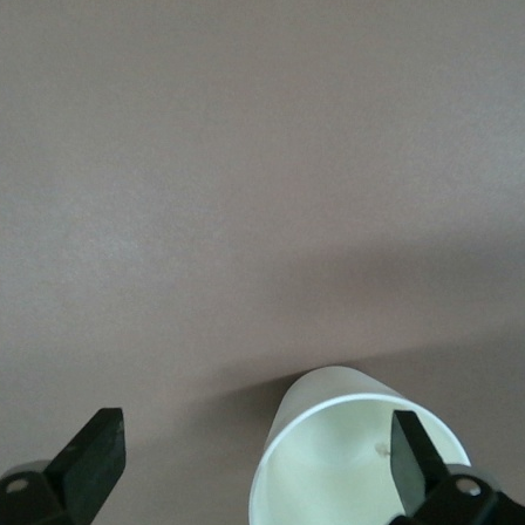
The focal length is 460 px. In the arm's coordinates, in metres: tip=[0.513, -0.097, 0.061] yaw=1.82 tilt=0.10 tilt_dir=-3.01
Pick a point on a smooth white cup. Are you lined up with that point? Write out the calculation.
Smooth white cup: pixel (322, 486)
Where the gripper would land: (257, 435)
Offset right in the picture ≈ 0.027 m
Offset up in the picture ≈ -0.047 m
Picture right, in the arm's axes = (cos(yaw), sin(yaw)) = (cos(1.82), sin(1.82)) = (-0.247, 0.969)
Picture up, in the arm's axes = (-sin(yaw), cos(yaw)) = (-0.969, -0.247)
Move = offset right × picture right + offset up × picture up = 0.027 × (-0.247, 0.969) + (-0.047) × (-0.969, -0.247) = (0.039, 0.038) m
Goal = tip + move = (0.513, -0.097) + (0.039, 0.038) = (0.552, -0.059) m
Length of the move = √(0.039² + 0.038²) = 0.054 m
Lined up (within 0.02 m)? 0.054 ≥ 0.02, so no
